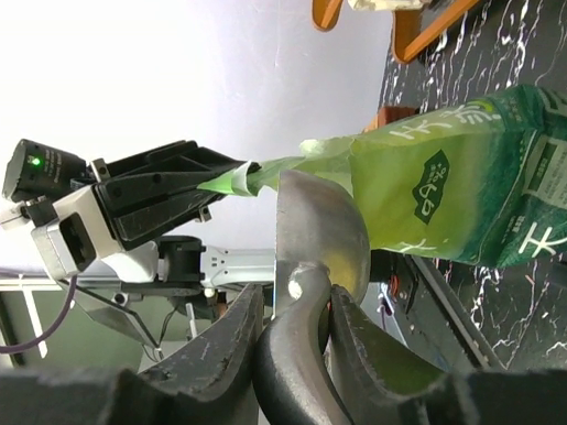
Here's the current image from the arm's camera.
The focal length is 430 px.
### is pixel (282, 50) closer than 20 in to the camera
no

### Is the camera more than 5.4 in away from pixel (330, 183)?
yes

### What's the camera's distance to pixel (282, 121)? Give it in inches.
approx. 36.8 in

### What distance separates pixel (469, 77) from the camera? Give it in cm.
approx. 53.9 cm

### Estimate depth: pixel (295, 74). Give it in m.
approx. 0.890 m

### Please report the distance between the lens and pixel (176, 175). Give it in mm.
approx. 358 mm

